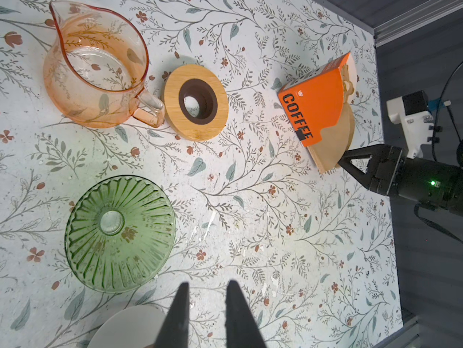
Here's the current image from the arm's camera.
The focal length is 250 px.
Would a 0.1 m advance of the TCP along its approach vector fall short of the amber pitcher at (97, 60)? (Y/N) Y
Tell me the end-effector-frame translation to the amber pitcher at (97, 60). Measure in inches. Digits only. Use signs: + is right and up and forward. -5.1, 2.0, 10.1
